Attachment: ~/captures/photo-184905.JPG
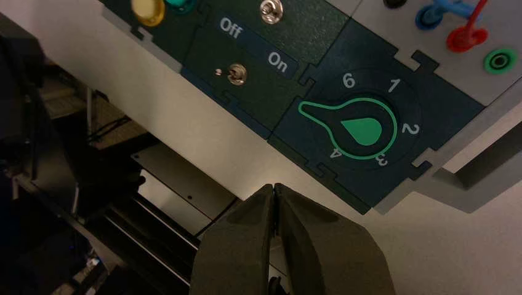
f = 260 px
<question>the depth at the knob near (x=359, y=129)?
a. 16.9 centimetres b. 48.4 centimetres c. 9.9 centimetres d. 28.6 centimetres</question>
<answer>a</answer>
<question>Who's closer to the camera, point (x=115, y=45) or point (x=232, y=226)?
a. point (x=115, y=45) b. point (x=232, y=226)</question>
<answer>b</answer>
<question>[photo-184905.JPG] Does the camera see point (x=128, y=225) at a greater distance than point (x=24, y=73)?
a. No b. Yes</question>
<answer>b</answer>
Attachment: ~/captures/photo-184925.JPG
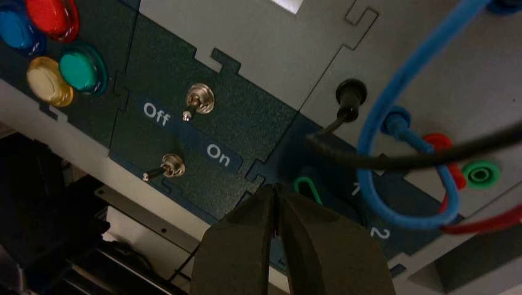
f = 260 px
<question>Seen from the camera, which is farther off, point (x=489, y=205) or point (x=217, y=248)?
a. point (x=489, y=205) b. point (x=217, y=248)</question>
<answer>a</answer>
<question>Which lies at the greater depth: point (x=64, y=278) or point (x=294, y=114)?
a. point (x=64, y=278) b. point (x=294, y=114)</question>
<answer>a</answer>
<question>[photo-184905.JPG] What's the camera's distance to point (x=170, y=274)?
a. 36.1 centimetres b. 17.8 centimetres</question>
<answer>a</answer>
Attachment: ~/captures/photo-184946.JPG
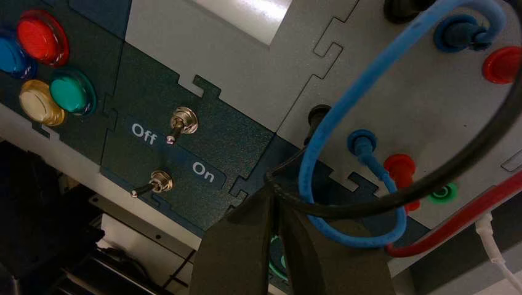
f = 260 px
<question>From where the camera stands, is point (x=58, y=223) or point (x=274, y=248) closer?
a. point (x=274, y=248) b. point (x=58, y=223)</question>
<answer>a</answer>
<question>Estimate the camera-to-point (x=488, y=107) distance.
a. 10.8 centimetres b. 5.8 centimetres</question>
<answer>a</answer>
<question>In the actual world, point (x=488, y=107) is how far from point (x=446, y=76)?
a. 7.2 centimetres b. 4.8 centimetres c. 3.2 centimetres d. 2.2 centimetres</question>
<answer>d</answer>
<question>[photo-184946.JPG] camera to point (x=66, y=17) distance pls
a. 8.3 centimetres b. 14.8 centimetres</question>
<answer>b</answer>
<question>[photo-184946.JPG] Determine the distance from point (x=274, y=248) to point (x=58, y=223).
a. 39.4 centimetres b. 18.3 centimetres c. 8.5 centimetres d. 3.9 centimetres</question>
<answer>a</answer>
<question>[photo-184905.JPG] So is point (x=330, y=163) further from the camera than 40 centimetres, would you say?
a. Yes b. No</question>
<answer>b</answer>
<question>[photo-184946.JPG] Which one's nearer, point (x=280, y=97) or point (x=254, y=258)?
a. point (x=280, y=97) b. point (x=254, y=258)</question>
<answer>b</answer>
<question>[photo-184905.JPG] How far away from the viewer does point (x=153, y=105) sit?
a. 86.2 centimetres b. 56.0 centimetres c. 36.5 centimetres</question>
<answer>c</answer>
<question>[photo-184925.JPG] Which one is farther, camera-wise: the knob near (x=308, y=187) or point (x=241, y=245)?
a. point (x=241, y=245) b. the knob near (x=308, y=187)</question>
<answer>b</answer>
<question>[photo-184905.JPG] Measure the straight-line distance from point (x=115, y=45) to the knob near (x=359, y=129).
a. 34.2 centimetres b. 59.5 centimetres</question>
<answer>a</answer>
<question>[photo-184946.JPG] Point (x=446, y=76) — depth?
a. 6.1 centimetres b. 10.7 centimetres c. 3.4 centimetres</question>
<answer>b</answer>
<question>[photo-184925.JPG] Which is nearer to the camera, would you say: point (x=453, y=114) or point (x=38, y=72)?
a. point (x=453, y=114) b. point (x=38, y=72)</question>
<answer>a</answer>
